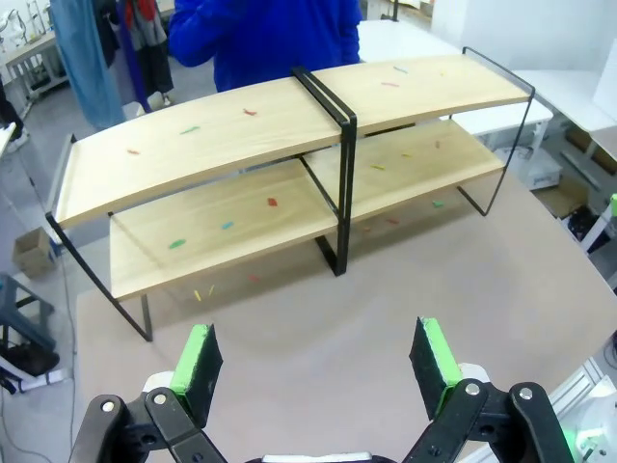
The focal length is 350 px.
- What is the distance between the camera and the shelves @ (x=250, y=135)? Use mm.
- 445 mm
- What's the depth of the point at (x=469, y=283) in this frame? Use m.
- 0.679 m
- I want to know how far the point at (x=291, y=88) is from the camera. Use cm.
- 52.8 cm
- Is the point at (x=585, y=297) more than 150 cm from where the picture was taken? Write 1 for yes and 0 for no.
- 0
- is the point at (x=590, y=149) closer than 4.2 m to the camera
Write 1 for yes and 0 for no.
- 1
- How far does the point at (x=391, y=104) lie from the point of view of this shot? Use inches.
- 19.0 in
